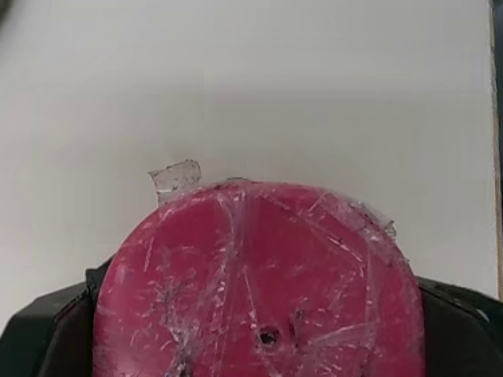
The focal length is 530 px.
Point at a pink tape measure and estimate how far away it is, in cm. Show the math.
Location: (251, 338)
Edge pixels: (93, 343), (425, 354)
Span in the image = sqrt((425 - 93)^2 + (354 - 343)^2) = 332 px
Real span: about 5.4 cm
Depth = focal length * real span / span in the image = 530 * 5.4 / 332 = 8.6 cm
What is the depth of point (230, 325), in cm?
8.5
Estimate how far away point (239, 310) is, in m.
0.086
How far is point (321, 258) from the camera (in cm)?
8.8
